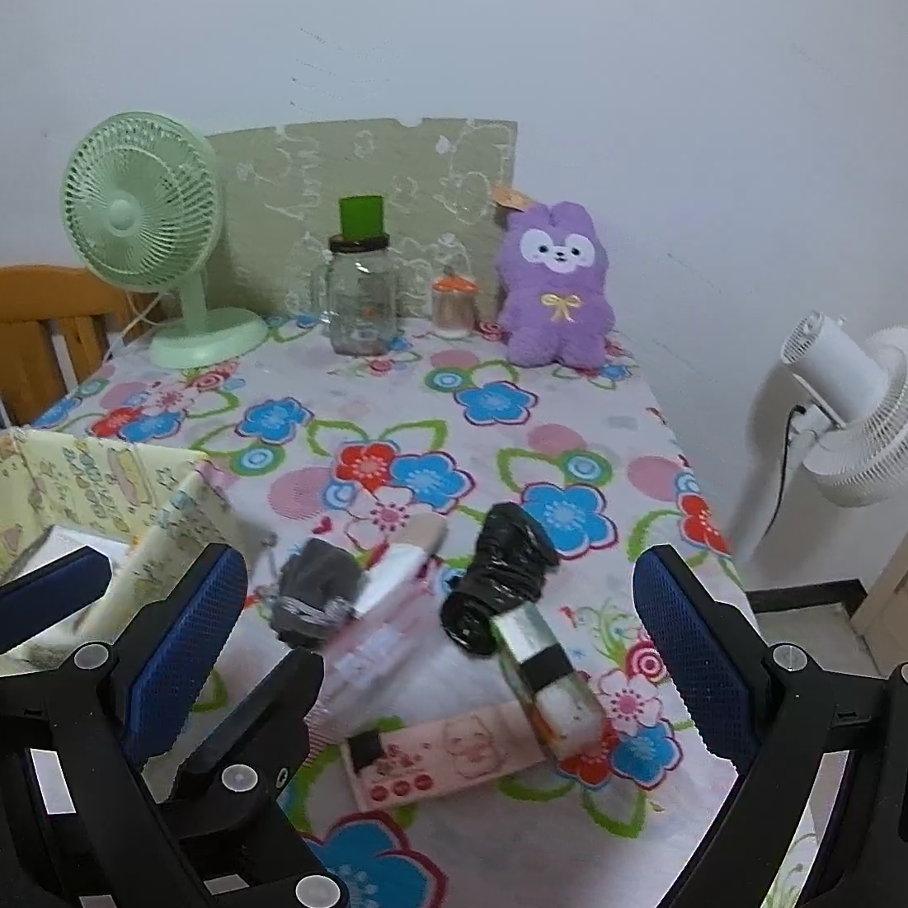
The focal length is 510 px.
1. Camera distance of the pink flat box seen at (451, 751)?
~8.1 inches
2. Quick check: width of the purple plush rabbit seen at (554, 284)?
~4.7 inches
3. Let me know the depth of the yellow fabric box seen at (112, 479).
~10.9 inches
4. Which is nearer in depth, the grey crumpled cloth seen at (311, 590) or the purple plush rabbit seen at (554, 284)?
the grey crumpled cloth
5. the depth at the black plastic bag roll seen at (501, 577)?
~10.9 inches
6. If you measured straight from the pink flat box seen at (451, 751) to the purple plush rabbit seen at (554, 284) with a ruler, what would you get?
~19.2 inches
